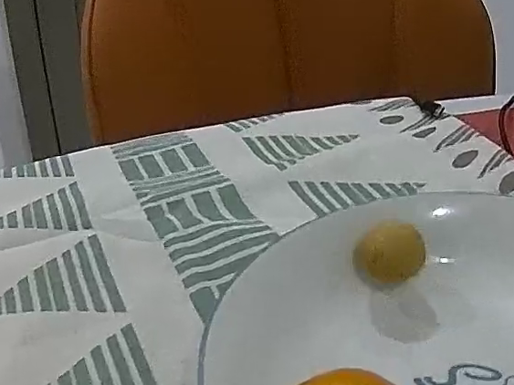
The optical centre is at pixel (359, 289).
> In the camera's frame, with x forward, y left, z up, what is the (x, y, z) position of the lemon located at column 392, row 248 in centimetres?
(29.3, -1.9, 1.2)
